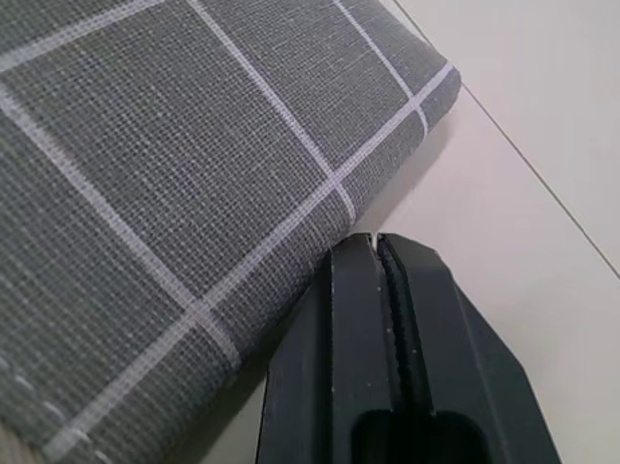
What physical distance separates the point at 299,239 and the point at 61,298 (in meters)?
0.04

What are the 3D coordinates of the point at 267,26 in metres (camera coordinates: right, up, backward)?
(-0.008, 0.037, -0.094)

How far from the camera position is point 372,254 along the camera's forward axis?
7.9 centimetres

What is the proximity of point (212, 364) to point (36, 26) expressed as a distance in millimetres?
51

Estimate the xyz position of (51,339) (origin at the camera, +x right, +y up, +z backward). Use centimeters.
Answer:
(-3.0, -1.2, -6.1)

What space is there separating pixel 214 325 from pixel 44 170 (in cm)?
2.9

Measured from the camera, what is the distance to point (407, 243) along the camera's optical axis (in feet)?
0.26

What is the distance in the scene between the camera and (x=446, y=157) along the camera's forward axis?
0.456ft

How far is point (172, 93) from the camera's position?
0.257 feet

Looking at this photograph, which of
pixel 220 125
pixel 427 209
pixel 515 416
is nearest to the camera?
pixel 515 416

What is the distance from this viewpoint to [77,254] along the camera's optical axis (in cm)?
6.5

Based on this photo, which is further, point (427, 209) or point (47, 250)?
point (427, 209)

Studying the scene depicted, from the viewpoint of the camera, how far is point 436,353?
0.06 meters

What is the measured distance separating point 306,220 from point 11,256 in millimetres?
41

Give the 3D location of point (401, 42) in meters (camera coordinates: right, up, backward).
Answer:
(0.021, 0.042, -0.117)

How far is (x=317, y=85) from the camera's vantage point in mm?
96

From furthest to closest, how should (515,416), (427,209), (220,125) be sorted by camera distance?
(427,209)
(220,125)
(515,416)

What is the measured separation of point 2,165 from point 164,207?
0.065ft

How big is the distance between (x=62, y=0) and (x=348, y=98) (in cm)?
5.0

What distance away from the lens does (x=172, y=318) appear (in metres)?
0.07

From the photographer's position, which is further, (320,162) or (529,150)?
(529,150)

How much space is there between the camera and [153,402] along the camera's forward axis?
6.5cm
